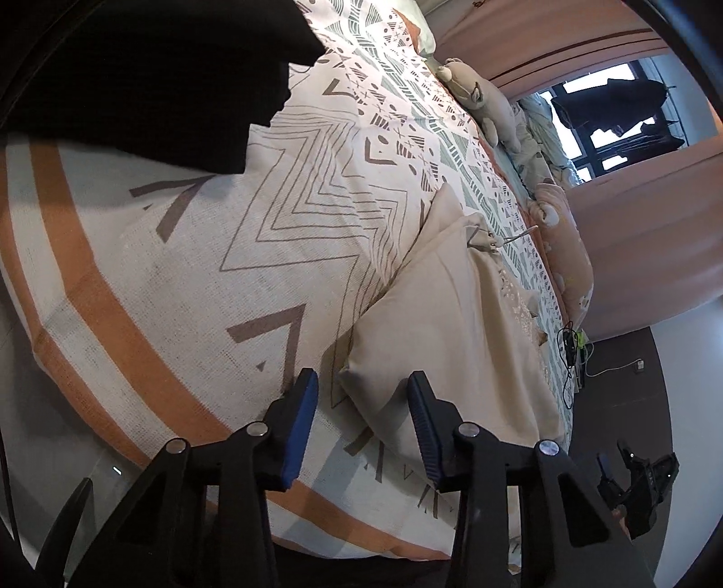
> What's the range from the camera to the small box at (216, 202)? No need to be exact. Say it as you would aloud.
Not in the image.
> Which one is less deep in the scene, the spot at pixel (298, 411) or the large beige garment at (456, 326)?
The spot at pixel (298, 411).
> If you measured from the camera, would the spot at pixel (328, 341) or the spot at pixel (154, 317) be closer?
The spot at pixel (154, 317).
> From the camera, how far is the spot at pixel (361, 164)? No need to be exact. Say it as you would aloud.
Eight inches.
